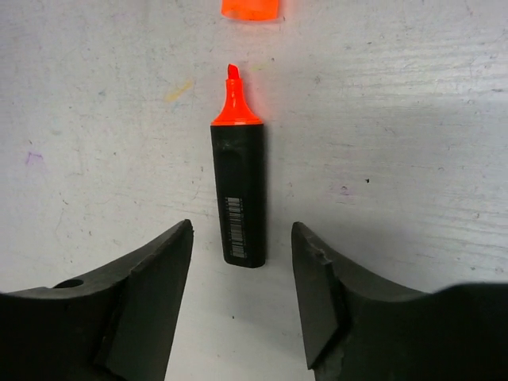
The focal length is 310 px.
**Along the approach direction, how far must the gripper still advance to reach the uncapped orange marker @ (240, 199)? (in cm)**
1.3 cm in the pointing direction.

